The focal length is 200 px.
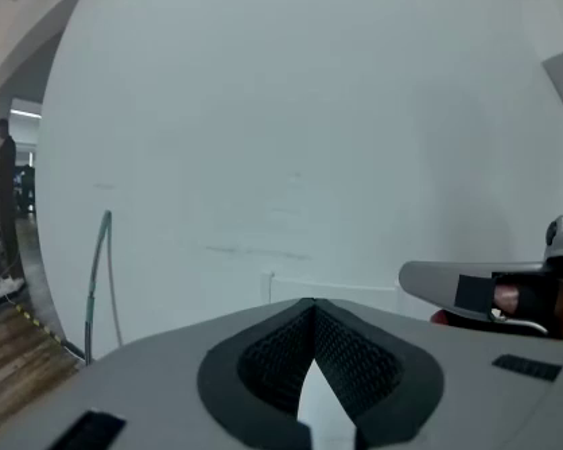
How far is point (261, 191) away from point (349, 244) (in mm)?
249

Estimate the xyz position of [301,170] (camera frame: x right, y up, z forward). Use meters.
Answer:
(0.045, 0.129, 0.466)

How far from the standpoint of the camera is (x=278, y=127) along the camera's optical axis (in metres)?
0.456

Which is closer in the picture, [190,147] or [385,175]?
[385,175]

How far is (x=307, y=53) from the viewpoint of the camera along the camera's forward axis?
1.330ft

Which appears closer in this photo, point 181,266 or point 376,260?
point 376,260

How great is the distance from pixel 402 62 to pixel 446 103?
16.0 cm

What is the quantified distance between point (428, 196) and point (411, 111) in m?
0.220

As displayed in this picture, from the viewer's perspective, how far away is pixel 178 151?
51.2 cm

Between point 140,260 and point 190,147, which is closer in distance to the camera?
point 190,147

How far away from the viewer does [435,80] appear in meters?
0.357

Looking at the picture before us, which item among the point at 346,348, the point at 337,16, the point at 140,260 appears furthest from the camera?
the point at 140,260

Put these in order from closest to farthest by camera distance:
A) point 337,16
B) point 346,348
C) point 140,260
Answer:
point 346,348 < point 337,16 < point 140,260

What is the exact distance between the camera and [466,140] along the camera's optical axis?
37.1cm

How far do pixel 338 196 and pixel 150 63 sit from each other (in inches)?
27.80

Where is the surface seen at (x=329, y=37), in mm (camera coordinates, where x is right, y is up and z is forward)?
(110, 484, 386)

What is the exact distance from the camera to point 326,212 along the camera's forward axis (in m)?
0.473

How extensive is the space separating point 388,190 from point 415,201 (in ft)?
0.250

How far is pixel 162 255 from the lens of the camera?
0.579 m

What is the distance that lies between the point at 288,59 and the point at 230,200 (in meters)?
0.390

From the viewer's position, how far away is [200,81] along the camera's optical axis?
1.525ft

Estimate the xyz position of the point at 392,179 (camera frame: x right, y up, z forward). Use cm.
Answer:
(26.4, 10.5, 43.0)

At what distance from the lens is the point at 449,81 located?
34.8 cm
